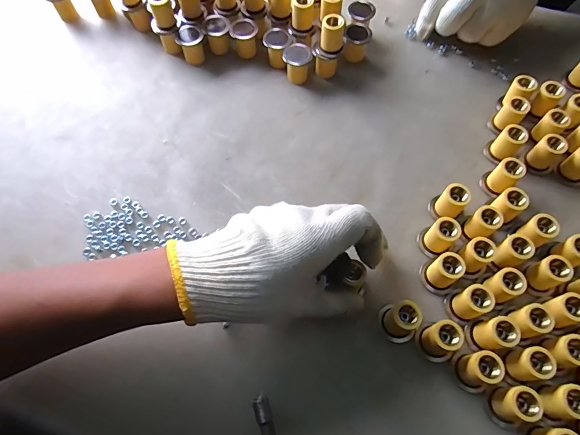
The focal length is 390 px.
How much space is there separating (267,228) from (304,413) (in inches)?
5.74

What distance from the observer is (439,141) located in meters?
0.40

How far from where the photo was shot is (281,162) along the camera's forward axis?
0.38 meters

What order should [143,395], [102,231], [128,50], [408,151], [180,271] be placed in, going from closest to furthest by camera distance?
[180,271]
[143,395]
[102,231]
[408,151]
[128,50]

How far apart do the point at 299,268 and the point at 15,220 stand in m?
0.27

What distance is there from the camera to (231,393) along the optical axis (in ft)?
0.95

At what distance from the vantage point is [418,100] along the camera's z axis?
41.9 cm

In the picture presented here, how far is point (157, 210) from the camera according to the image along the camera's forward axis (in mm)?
358

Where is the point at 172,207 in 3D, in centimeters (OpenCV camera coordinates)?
(-10.9, -1.0, 36.1)

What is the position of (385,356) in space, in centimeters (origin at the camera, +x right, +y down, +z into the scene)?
(7.7, 11.2, 31.4)

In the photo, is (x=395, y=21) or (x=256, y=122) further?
(x=395, y=21)

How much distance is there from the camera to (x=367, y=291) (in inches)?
13.00

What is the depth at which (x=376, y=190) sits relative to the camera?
14.79 inches

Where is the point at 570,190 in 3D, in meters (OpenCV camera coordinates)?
(0.269, -0.026, 0.373)

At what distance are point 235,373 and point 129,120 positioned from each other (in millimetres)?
274

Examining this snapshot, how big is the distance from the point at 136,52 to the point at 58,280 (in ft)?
1.04

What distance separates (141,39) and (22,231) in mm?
263

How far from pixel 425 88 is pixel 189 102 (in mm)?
257

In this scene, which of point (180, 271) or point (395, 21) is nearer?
point (180, 271)

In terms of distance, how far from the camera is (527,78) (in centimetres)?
38.7

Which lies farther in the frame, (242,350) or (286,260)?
(242,350)

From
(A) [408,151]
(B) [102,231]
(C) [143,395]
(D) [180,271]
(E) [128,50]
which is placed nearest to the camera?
(D) [180,271]

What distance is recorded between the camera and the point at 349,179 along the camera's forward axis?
1.238ft
